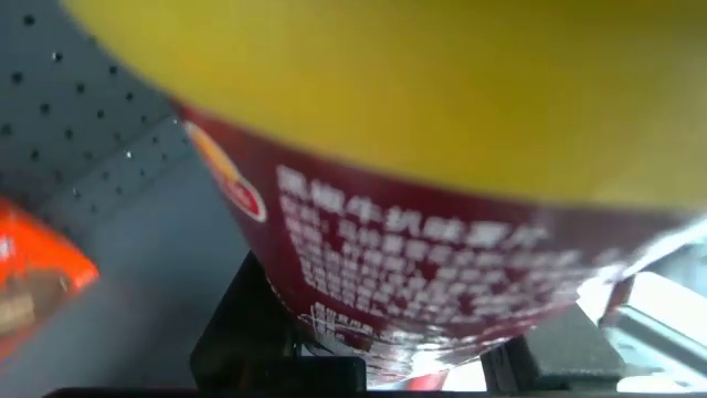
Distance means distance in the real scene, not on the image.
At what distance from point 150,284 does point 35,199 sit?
10.2 centimetres

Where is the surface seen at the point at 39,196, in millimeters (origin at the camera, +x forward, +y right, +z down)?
(269, -232, -6)

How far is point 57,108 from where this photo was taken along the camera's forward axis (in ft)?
0.818

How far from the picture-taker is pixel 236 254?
0.318 metres

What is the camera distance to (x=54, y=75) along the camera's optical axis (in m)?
0.237

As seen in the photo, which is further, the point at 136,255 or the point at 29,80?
the point at 136,255

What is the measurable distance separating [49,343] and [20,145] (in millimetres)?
145

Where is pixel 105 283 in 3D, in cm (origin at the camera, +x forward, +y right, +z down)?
(29.7, -20.2, 6.5)

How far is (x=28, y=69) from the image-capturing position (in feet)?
0.733

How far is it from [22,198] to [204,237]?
128mm

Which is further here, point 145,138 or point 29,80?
point 145,138

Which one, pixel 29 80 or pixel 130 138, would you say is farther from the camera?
pixel 130 138

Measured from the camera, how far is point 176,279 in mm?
303

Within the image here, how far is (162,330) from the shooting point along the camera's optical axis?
0.924 feet

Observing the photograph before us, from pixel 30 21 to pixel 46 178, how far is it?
0.357 ft

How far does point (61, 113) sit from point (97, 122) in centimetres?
2.6

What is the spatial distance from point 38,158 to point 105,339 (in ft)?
0.460

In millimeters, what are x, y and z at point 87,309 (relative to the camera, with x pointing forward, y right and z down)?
(285, -208, 82)

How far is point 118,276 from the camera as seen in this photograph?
0.985 feet

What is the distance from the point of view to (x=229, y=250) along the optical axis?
0.320 meters

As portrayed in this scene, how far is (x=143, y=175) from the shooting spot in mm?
337
